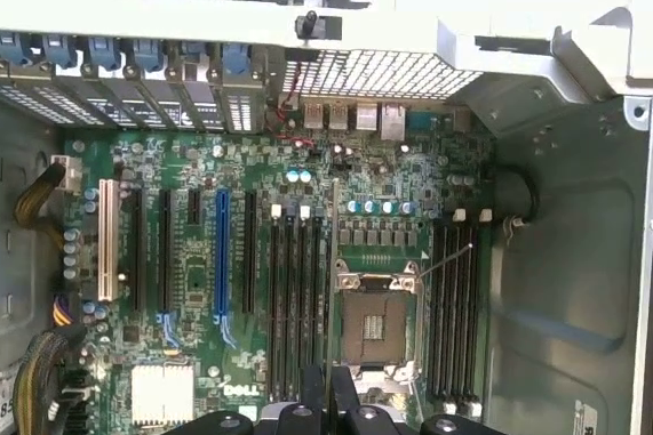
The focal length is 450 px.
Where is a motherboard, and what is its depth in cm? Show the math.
Position in the image: (232, 260)
Opposite edges: (68, 295), (486, 273)
Apparent span = sqrt((486 - 68)**2 + (295 - 273)**2) = 419 px
Real span ~ 31.6 cm
Depth = focal length * real span / apparent span = 450 * 31.6 / 419 = 33.9 cm
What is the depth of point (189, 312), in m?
0.338
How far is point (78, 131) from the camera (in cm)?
32.7
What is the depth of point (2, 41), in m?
0.196
